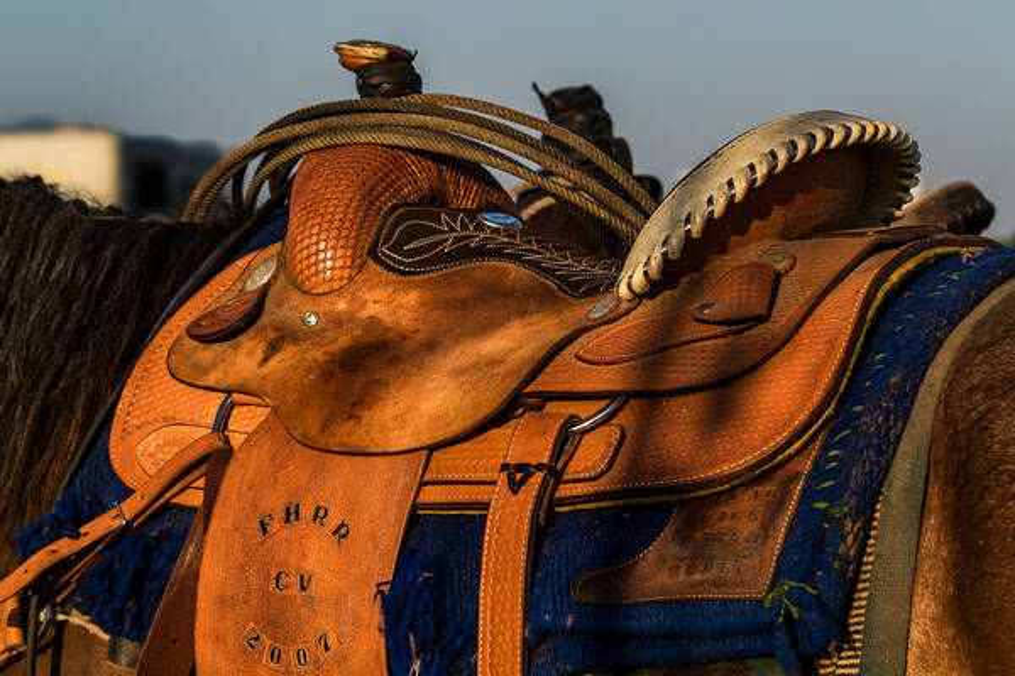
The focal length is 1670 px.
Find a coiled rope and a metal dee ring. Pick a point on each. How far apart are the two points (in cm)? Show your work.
Coiled rope: pixel (433, 136), depth ~ 163.6 cm
Metal dee ring: pixel (598, 416), depth ~ 134.2 cm
Offset in the image plane ~ 29.9 cm
Depth offset = 163.6 - 134.2 = 29.4 cm
Total distance = sqrt(offset in the image plane**2 + depth offset**2) = sqrt(29.9**2 + 29.4**2) = 41.9 cm
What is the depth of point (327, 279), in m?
1.524
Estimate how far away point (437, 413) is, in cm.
139.4
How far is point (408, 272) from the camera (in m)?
1.514
